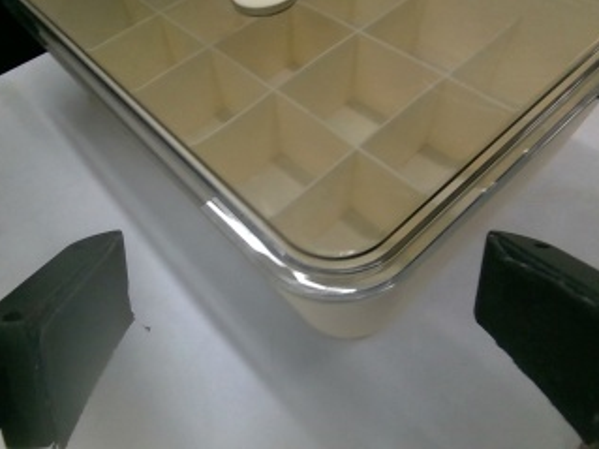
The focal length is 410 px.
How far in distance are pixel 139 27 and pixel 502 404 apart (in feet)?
0.925

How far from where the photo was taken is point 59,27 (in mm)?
201

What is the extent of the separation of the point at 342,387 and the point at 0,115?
1.016 feet

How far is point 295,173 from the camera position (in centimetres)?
23.7

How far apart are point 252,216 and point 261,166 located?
0.114 metres

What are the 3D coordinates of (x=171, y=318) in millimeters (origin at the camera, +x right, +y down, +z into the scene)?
(-63, 47, 198)

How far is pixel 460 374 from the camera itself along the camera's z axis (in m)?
0.179

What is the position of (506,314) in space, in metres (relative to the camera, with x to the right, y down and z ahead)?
(0.042, 0.018, 0.087)

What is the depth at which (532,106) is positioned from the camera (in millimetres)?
146

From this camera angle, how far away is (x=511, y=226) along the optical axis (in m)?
0.215

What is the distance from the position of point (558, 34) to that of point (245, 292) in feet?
0.676

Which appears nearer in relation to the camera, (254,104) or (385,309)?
(385,309)

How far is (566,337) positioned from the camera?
0.242 ft

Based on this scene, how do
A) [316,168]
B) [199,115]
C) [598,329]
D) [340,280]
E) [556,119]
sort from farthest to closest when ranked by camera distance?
[199,115] > [316,168] > [556,119] > [340,280] > [598,329]

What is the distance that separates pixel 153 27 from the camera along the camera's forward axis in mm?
257

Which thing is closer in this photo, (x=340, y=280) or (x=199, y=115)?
(x=340, y=280)

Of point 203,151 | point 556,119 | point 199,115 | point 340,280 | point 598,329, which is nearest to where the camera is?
point 598,329

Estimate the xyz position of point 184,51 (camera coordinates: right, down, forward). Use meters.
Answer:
(-0.075, -0.113, 0.259)

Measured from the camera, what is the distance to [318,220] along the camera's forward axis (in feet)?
0.660

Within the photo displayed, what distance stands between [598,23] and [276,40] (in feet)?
0.552

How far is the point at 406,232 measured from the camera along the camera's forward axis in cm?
12.3

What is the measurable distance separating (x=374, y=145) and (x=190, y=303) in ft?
0.391
